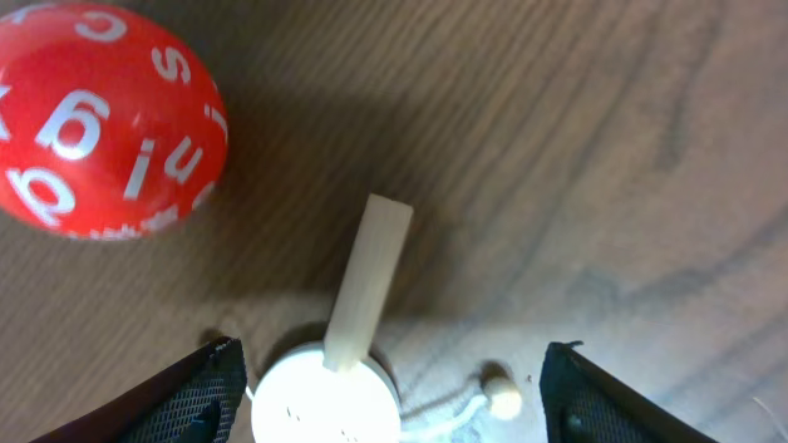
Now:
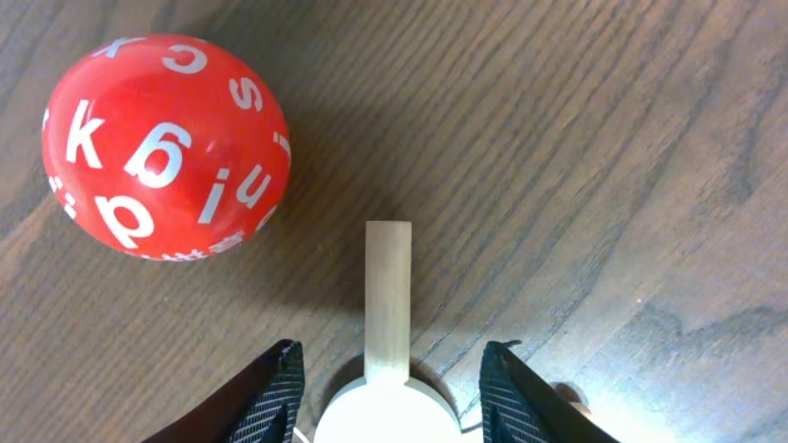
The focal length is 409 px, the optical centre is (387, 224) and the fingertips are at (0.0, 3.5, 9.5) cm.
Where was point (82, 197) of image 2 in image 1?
out of view
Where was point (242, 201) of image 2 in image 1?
[172, 175]
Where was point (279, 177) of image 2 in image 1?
[213, 152]
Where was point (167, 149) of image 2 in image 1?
[82, 119]
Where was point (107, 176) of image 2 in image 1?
[17, 147]
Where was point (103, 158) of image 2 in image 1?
[11, 128]
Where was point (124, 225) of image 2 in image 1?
[42, 200]
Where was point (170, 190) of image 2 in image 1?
[88, 162]
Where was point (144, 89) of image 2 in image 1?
[55, 57]
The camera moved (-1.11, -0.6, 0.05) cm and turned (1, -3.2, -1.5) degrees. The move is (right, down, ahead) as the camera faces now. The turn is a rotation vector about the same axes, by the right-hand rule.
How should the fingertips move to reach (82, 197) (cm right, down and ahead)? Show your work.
Match in image 1: out of view, so can't triangulate
Depth ≈ 9.5 cm
Right of the camera = (x - centre x) × depth / focal length = (82 - 387) × 9.5 / 409 = -7.1 cm
Down from the camera = (y - centre y) × depth / focal length = (197 - 224) × 9.5 / 409 = -0.6 cm
Offset = (right, down, depth) - fingertips = (-7.1, -0.6, 9.5) - (0.0, 3.5, 9.5) = (-7.1, -4.1, 0.0) cm
Between the fingers? no
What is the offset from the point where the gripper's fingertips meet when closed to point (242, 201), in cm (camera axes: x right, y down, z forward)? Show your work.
Match in image 1: (172, 175)
Lens distortion: small
With the camera's turn undone = (172, 175) rotated by (-1, 3.2, 1.5) degrees = (202, 178)
Disparity in x = 202 - 242 = -40 px
Pixels from centre = 202 - 387 = -185 px
Depth = (focal length × move right - pixels from centre × move ahead) / disparity = (409 × (-1.11) - (-185) × 0.05) / (-40) = (-453.99 - (-9.25)) / (-40) = -444.74 / (-40) = 11.1 cm
Right of the camera = (x - centre x) × depth / focal length = (242 - 387) × 11.1 / 409 = -3.9 cm
Down from the camera = (y - centre y) × depth / focal length = (201 - 224) × 11.1 / 409 = -0.6 cm
Offset = (right, down, depth) - fingertips = (-3.9, -0.6, 11.1) - (0.0, 3.5, 9.5) = (-3.9, -4.1, 1.6) cm
Between the fingers? no
